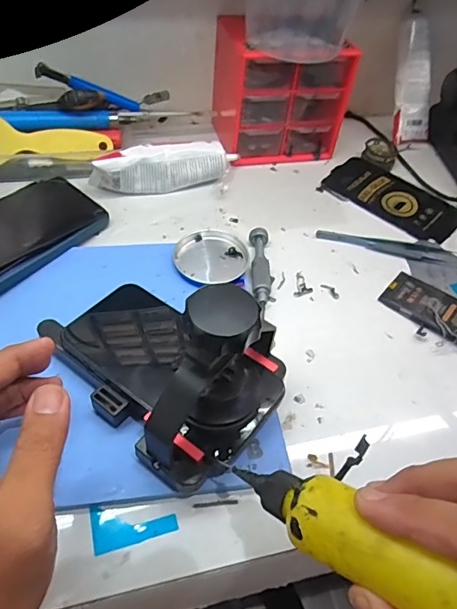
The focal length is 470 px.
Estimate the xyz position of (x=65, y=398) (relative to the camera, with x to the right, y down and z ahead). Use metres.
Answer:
(-0.082, 0.047, 0.236)

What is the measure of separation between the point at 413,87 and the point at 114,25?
13.40 inches

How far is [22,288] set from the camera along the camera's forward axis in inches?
14.74

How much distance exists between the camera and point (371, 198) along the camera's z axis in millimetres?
503

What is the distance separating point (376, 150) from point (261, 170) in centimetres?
14.1

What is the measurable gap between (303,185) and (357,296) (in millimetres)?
167

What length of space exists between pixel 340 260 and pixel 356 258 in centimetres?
1.5

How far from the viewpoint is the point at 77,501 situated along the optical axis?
0.899ft

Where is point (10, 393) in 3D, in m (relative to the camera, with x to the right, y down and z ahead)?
(-0.127, 0.052, 0.273)

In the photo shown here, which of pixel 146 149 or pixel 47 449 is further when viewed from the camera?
pixel 146 149

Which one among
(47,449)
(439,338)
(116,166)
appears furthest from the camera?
(116,166)

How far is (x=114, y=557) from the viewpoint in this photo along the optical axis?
0.856 ft

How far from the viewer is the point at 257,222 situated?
46.3 centimetres

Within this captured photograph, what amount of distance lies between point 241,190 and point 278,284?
0.130 m

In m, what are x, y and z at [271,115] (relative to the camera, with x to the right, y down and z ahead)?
(0.047, -0.204, 0.504)

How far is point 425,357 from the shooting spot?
0.369 metres

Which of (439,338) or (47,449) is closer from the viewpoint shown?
(47,449)

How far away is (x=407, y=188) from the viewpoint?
0.518m

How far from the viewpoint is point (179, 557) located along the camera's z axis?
0.864 feet

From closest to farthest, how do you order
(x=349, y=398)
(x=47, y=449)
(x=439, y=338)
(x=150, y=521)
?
(x=47, y=449) < (x=150, y=521) < (x=349, y=398) < (x=439, y=338)

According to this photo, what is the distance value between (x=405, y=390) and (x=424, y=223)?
0.208 metres

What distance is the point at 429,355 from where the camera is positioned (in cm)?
37.1
